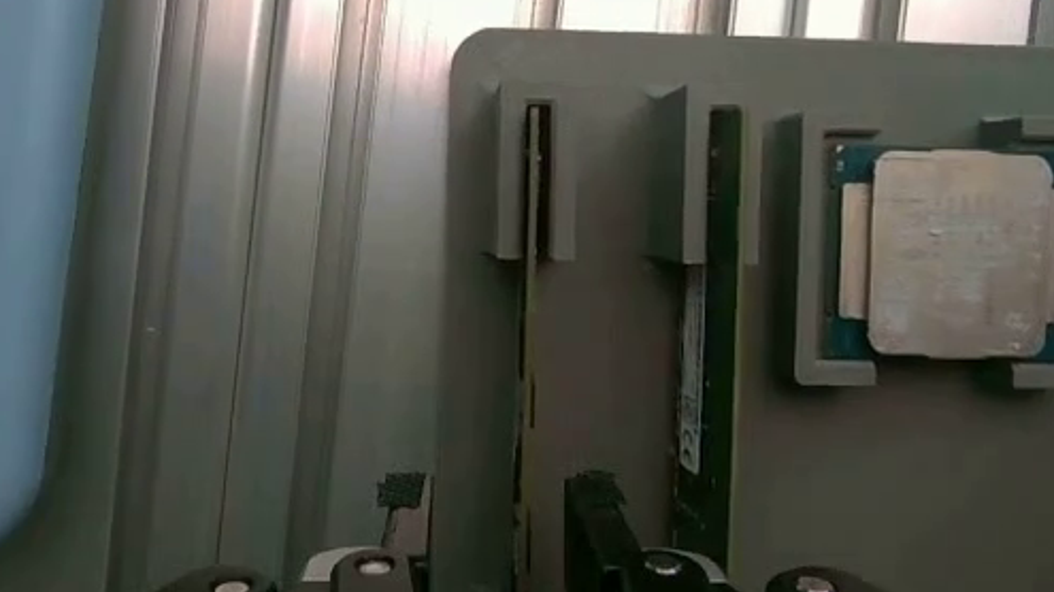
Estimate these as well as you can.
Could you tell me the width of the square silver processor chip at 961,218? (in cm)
about 3.9 centimetres
